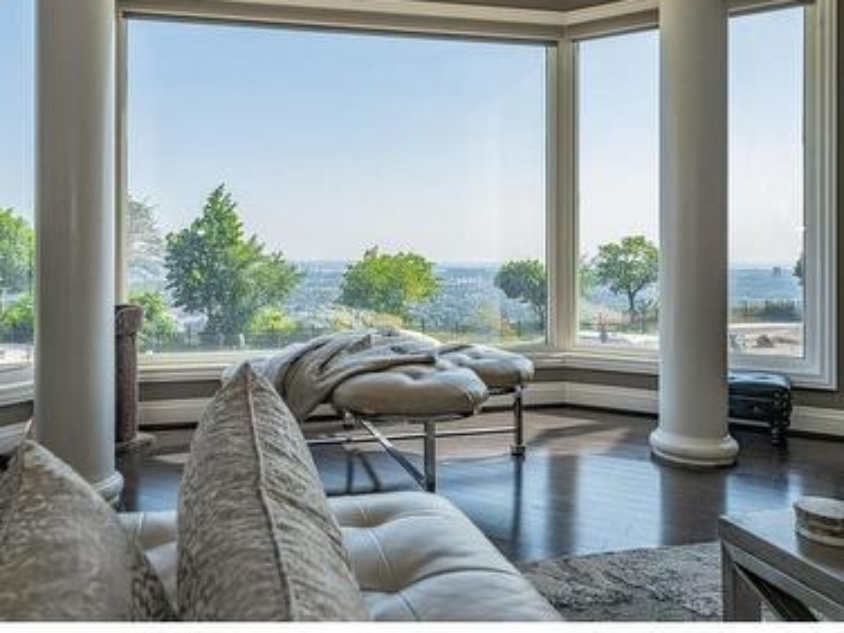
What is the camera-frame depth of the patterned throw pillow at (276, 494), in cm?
74.5
